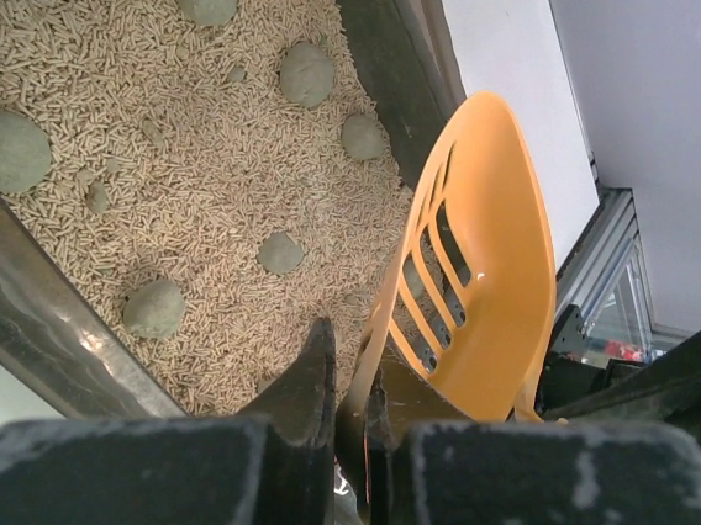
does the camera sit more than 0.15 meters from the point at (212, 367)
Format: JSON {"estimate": true}
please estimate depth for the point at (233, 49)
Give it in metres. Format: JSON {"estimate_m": 0.253}
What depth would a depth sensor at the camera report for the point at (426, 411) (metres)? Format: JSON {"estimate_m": 0.079}
